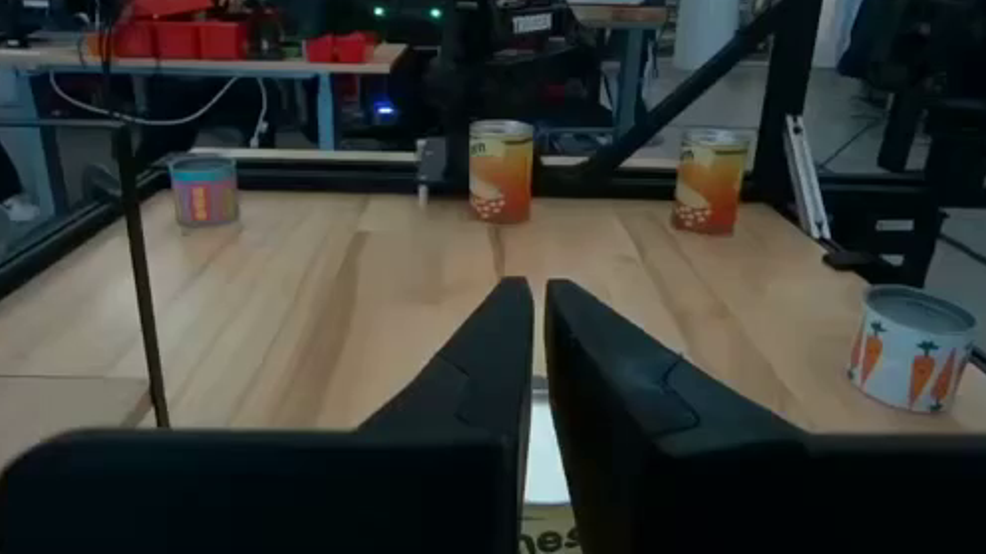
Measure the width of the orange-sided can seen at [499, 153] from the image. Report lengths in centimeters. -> Looks like 6.4 centimeters.
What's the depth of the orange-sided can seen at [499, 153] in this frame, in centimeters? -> Its depth is about 64.9 centimeters.
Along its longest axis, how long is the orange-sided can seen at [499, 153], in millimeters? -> Around 106 millimeters long.
